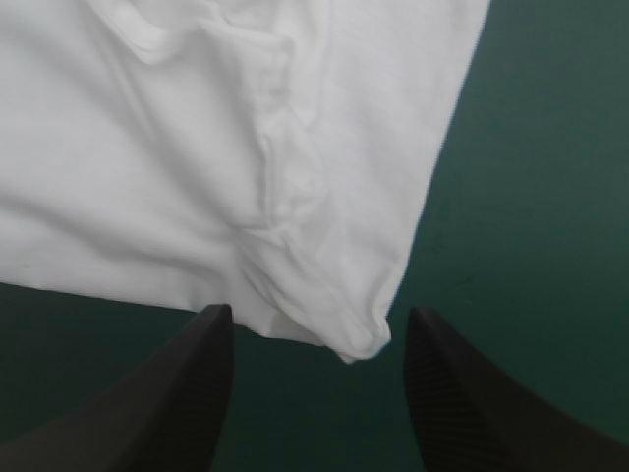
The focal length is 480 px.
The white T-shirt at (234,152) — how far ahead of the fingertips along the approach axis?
10.1 cm more.

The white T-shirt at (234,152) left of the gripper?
Yep.

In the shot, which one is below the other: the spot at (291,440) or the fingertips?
In the shot, the spot at (291,440) is below the fingertips.

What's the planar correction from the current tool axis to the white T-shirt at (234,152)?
Shift 3.6 cm to the left and 2.4 cm up.

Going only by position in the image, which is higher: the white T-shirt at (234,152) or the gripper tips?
The white T-shirt at (234,152) is higher in the image.

